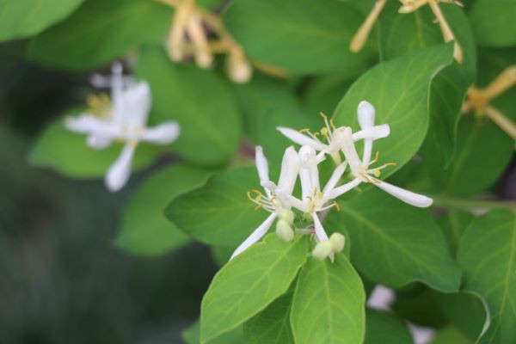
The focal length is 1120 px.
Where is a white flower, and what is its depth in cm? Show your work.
Location: (317, 199)
Edge pixels: (309, 145), (332, 261)
Span in pixels = sqrt((332 - 309)**2 + (261 - 145)**2) = 118 px
True span ~ 2.5 cm
Depth = focal length * true span / span in pixels = 1120 * 2.5 / 118 = 23.7 cm
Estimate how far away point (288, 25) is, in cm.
29.9
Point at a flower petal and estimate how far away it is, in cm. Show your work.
Location: (405, 194)
Edge pixels: (372, 183), (431, 205)
Span in pixels = sqrt((431 - 372)**2 + (205 - 183)**2) = 63 px
True span ~ 1.3 cm
Depth = focal length * true span / span in pixels = 1120 * 1.3 / 63 = 23.1 cm
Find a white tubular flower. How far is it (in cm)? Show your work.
Location: (273, 198)
Edge pixels: (234, 257), (288, 147)
Span in pixels = sqrt((288 - 234)**2 + (257 - 147)**2) = 123 px
True span ~ 2.6 cm
Depth = focal length * true span / span in pixels = 1120 * 2.6 / 123 = 23.7 cm
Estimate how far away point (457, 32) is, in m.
0.26
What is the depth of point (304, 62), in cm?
30.1
